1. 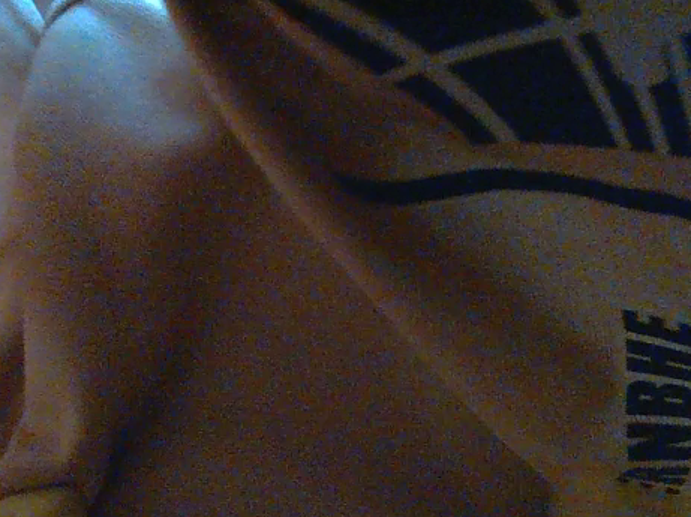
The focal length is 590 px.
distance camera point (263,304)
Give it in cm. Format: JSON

{"answer_cm": 10.3}

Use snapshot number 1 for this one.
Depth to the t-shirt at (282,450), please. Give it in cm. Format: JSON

{"answer_cm": 9.6}

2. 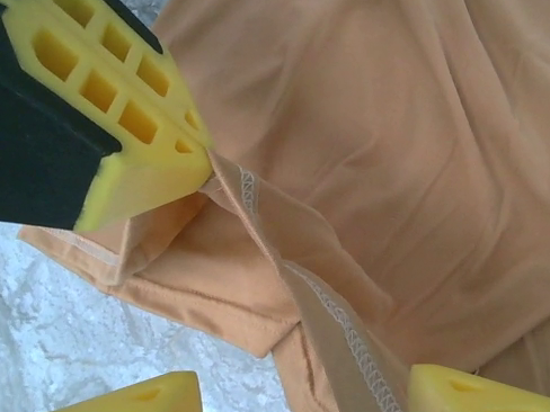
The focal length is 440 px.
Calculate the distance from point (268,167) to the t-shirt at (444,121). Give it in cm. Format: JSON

{"answer_cm": 9.7}

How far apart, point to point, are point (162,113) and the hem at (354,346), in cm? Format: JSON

{"answer_cm": 8.8}

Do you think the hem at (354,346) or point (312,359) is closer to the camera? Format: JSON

{"answer": "hem at (354,346)"}

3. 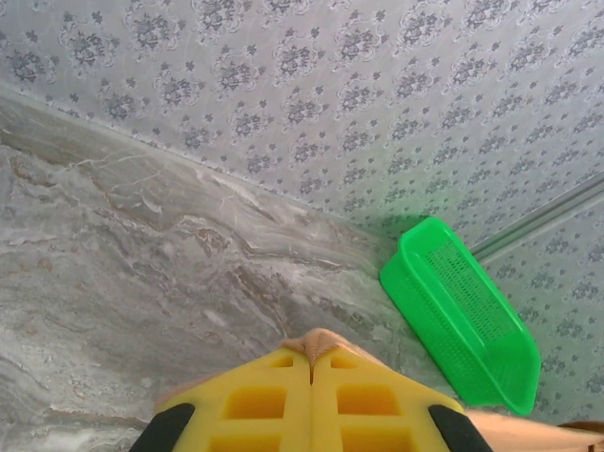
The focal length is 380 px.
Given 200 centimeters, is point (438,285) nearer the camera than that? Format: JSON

{"answer": true}

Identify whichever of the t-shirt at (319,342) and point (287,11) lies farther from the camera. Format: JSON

{"answer": "point (287,11)"}

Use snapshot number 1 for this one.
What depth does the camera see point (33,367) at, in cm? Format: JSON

{"answer_cm": 8.9}

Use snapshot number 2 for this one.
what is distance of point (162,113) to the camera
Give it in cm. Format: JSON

{"answer_cm": 12.3}

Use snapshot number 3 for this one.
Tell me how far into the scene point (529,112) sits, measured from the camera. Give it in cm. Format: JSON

{"answer_cm": 63.9}

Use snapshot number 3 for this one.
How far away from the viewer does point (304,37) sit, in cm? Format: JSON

{"answer_cm": 49.5}

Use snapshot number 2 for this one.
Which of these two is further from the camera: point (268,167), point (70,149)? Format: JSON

{"answer": "point (268,167)"}

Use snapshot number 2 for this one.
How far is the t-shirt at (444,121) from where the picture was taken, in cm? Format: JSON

{"answer_cm": 22.2}

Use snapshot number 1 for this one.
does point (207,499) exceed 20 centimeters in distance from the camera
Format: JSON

{"answer": false}

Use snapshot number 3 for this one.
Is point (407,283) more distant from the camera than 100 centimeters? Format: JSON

{"answer": false}

